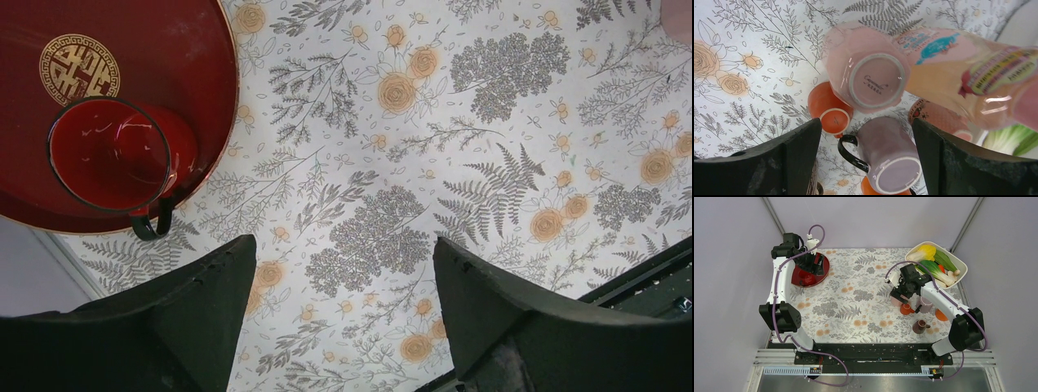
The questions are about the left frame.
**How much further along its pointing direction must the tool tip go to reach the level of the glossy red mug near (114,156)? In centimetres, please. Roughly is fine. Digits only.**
16

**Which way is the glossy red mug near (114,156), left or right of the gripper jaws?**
left

